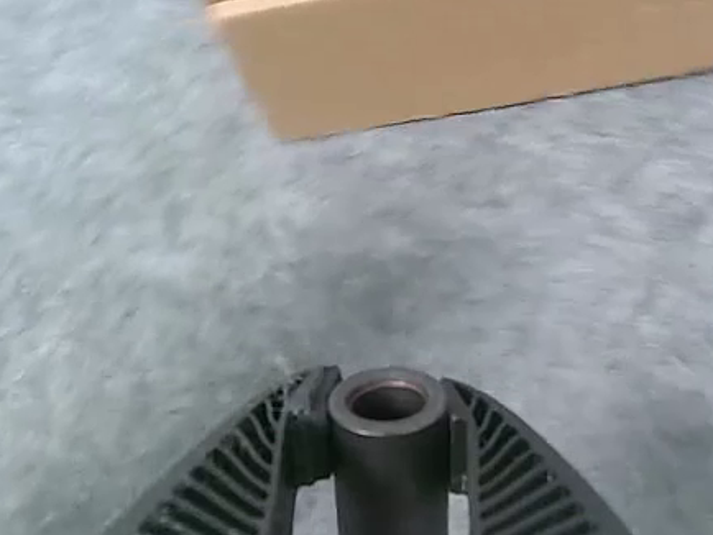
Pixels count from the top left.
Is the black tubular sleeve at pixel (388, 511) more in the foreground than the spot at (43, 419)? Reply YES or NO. YES.
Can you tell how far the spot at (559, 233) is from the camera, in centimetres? 25.5 cm.
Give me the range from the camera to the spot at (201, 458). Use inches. 4.1 in.
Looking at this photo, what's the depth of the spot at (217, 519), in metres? 0.095 m.
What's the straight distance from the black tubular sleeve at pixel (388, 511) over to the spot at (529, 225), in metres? 0.160 m.
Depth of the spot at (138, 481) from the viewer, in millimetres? 246 mm.
